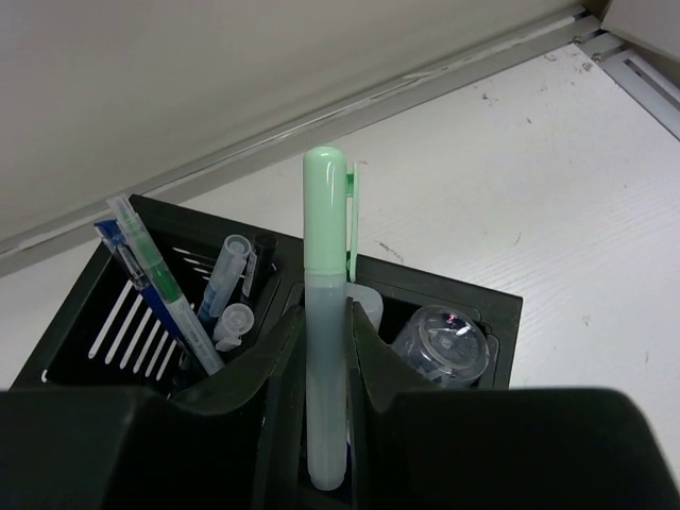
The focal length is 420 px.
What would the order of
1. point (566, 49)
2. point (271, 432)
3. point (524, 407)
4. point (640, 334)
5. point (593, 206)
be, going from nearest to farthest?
point (524, 407), point (271, 432), point (640, 334), point (593, 206), point (566, 49)

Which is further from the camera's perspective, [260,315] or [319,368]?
[260,315]

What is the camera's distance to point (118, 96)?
1.012 feet

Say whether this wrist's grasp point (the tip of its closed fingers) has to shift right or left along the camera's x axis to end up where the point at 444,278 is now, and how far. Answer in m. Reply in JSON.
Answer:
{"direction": "right", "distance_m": 0.047}

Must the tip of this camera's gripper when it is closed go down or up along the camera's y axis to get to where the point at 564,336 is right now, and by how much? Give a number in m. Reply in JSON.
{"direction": "down", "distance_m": 0.034}

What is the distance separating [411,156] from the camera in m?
0.360

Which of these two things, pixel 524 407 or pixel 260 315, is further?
pixel 260 315

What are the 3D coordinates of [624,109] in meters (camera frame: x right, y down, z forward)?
(0.246, -0.129, 0.363)

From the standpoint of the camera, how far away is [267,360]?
92 millimetres

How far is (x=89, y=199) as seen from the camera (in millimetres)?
377

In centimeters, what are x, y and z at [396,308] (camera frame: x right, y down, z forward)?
(2.2, 2.1, 17.1)

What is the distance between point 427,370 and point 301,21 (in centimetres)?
28.6

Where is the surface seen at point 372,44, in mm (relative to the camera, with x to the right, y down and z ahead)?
(27, -189, 369)

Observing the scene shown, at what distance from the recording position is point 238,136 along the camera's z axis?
15.44 inches

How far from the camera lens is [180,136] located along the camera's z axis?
36.4 cm

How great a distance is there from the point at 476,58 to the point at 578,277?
0.243 metres

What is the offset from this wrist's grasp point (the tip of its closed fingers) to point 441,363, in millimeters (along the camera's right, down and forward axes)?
(41, 19, 1)

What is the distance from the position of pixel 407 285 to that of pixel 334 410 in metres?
0.059

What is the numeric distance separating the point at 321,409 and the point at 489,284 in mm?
204

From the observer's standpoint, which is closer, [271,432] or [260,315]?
[271,432]

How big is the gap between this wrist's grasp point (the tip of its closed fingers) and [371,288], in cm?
2.7

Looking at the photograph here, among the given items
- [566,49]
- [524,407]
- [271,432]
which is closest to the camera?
[524,407]

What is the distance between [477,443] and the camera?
3.1 cm

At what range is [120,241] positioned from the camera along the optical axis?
183 millimetres

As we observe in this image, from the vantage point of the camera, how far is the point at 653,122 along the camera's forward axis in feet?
1.163

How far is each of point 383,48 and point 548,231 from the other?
21.7 centimetres

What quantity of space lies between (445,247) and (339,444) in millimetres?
209
